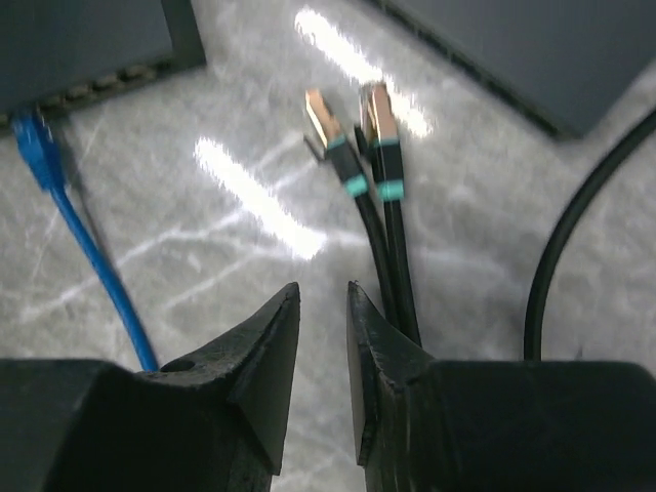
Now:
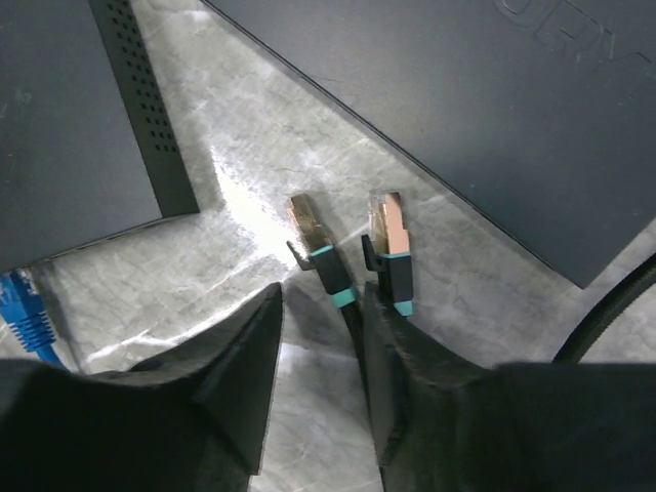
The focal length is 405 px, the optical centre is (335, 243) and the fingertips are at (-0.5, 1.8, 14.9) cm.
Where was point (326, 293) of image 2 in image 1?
[341, 180]
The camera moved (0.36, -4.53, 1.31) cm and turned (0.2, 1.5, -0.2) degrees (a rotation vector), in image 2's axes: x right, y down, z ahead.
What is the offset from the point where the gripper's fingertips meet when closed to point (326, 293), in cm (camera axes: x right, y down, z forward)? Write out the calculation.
In image 1: (341, 180)
Lens distortion: small
With the camera's turn undone = (341, 180) rotated by (-0.2, -1.5, 0.2) degrees = (331, 181)
Parallax in y = 181 − 293 = -112 px
Pixels from centre = 181 − 243 = -62 px
Depth = (focal length × move down − pixels from centre × move ahead) ÷ parallax = (405 × (-4.53) − (-62) × 1.31) ÷ (-112) = (-1834.65 − (-81.22)) ÷ (-112) = -1753.43 ÷ (-112) = 15.7 cm
Right of the camera = (x − centre x) × depth ÷ focal length = (326 − 335) × 15.7 ÷ 405 = -0.3 cm
Down from the camera = (y − centre y) × depth ÷ focal length = (293 − 243) × 15.7 ÷ 405 = 1.9 cm
Offset = (right, down, depth) − fingertips = (-0.3, 1.9, 15.7) − (-0.5, 1.8, 14.9) = (0.2, 0.1, 0.8) cm
If I closed now, would that point be between the fingertips? yes
